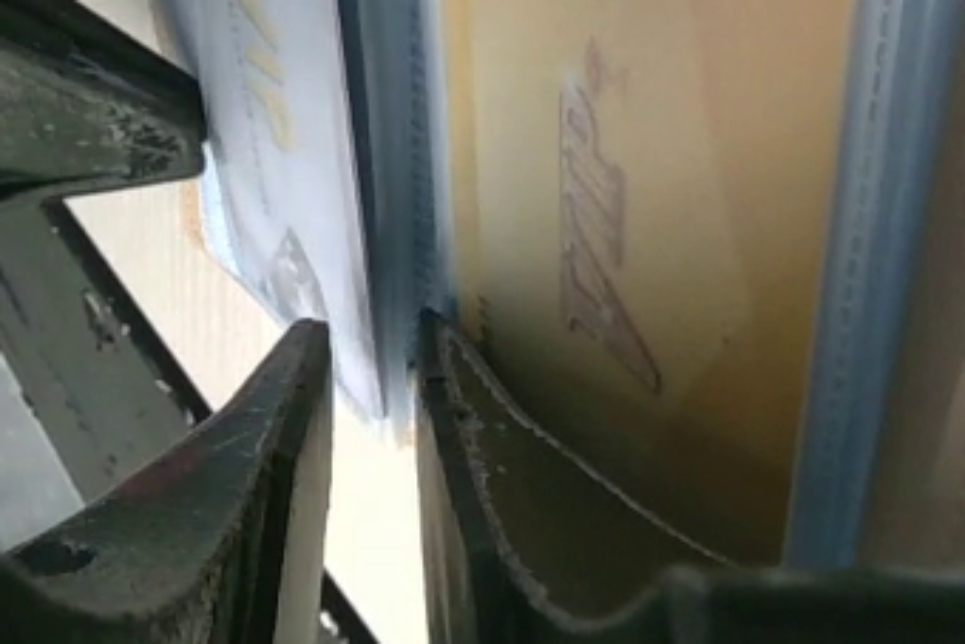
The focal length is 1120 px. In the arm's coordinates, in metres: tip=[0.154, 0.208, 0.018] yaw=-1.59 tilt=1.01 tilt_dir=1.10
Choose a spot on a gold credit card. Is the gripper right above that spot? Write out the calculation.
Gold credit card: at (645, 4)
Spot straight below the gripper: (387, 336)
Offset right in the picture ≈ 0.038 m
Offset up in the picture ≈ 0.057 m
Picture right, in the arm's axes = (cos(yaw), sin(yaw)) = (cos(-1.59), sin(-1.59)) = (-0.019, -1.000)
Picture up, in the arm's axes = (-sin(yaw), cos(yaw)) = (1.000, -0.019)
Move = offset right × picture right + offset up × picture up = 0.038 × (-0.019, -1.000) + 0.057 × (1.000, -0.019) = (0.056, -0.039) m
New position = tip + move = (0.154, 0.208) + (0.056, -0.039) = (0.210, 0.169) m
Distance to move = √(0.056² + (-0.039)²) = 0.068 m
Lined up (within 0.02 m)? 0.068 ≥ 0.02, so no
